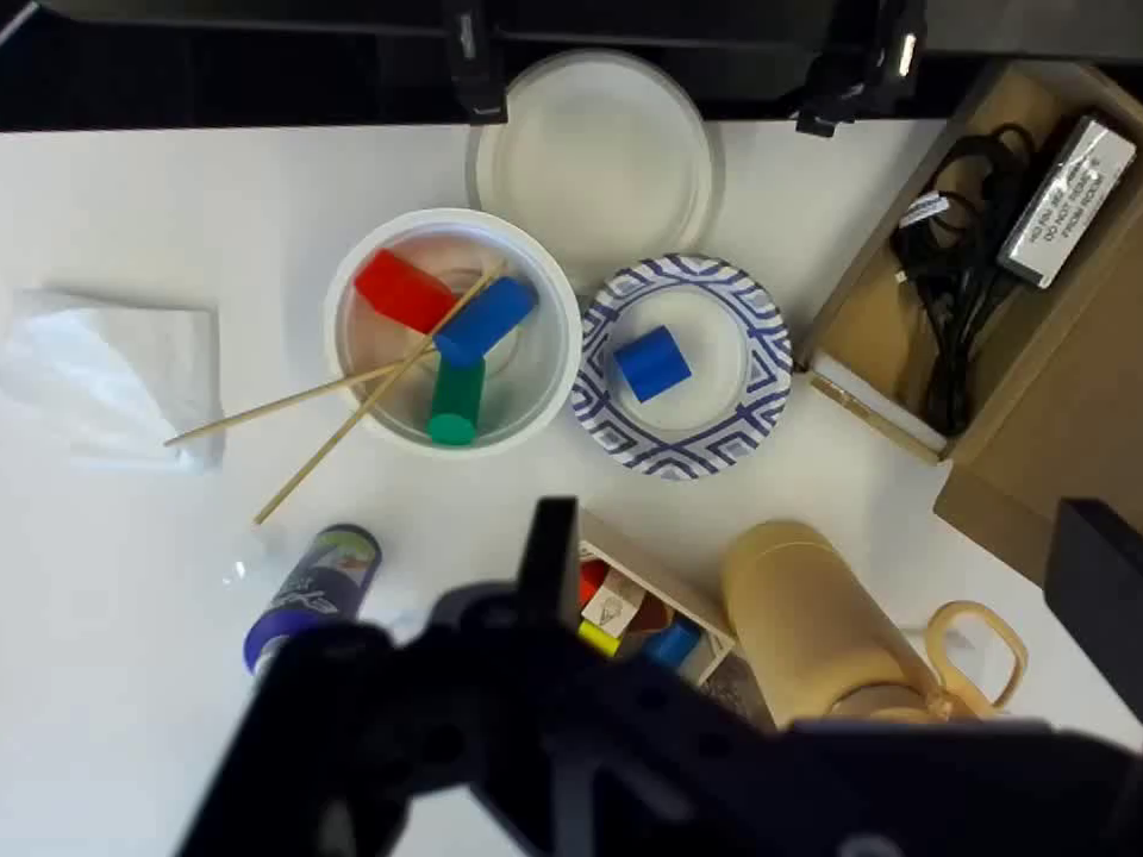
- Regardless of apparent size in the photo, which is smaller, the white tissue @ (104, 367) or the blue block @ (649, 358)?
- the blue block
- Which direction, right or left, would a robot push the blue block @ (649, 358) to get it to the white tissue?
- left
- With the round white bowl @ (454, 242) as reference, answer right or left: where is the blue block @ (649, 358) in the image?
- right
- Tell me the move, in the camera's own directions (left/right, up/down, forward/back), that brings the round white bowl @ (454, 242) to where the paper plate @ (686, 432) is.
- right: 14.9 cm / down: 12.0 cm / forward: 6.8 cm
